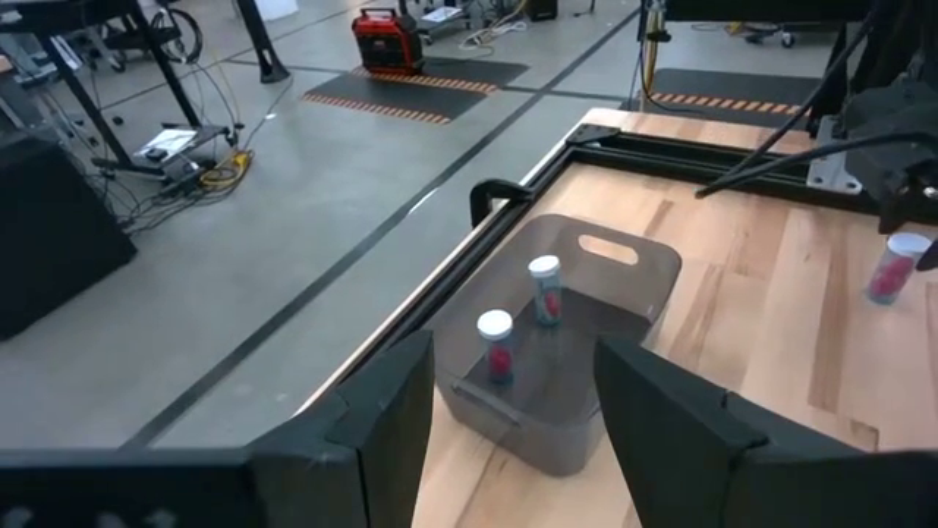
How far left or right should I steer the arm to line up with the bottle near x=545, y=264? A rough figure will do. 2 inches right
If the gripper moves 6 inches in the direction it points, is it still short of the white cap near x=493, y=324, or not? Write 1 for yes and 0 for no. 1
How far should I advance the hand so its fingertips are level with the bottle near x=545, y=264? A rough figure will do. About 12 inches
